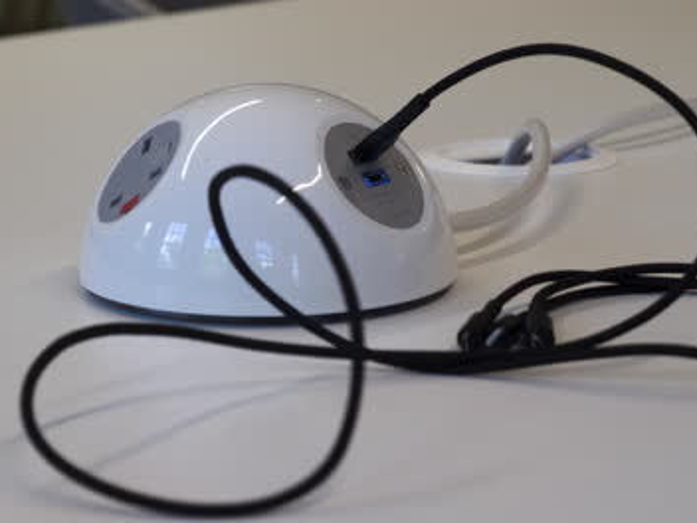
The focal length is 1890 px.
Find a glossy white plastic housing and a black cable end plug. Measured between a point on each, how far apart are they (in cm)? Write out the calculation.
Glossy white plastic housing: at (260, 220), depth ~ 81.9 cm
Black cable end plug: at (389, 131), depth ~ 84.6 cm
Offset across the image ~ 7.0 cm
Depth offset = 84.6 - 81.9 = 2.7 cm
Straight-line distance = sqrt(offset across the image**2 + depth offset**2) = sqrt(7.0**2 + 2.7**2) = 7.5 cm
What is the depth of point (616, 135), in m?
1.257
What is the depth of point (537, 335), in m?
0.786
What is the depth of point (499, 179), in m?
1.144
